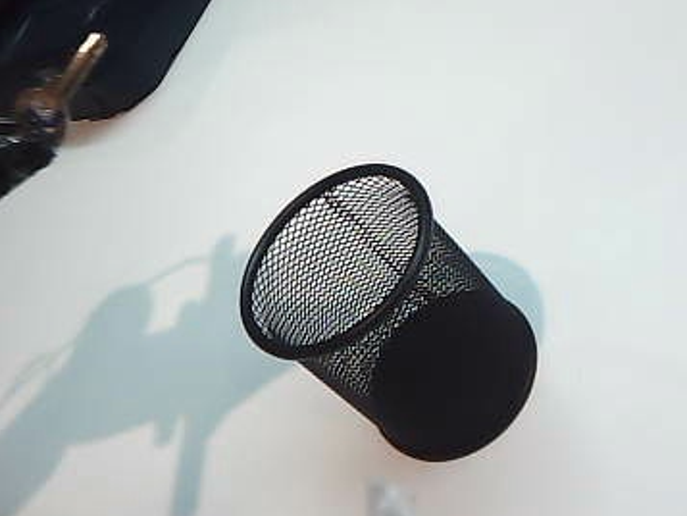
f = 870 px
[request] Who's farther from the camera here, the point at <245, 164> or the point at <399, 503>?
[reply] The point at <245, 164>.
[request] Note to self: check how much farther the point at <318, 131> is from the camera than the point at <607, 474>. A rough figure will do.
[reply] 24 cm.
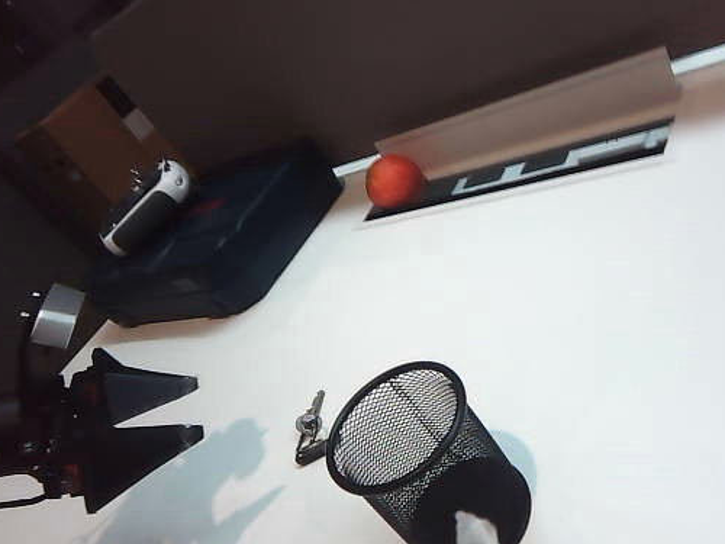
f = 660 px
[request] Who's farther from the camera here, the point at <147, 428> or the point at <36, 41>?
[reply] The point at <36, 41>.
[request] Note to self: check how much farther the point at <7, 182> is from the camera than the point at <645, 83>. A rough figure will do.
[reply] 248 cm.
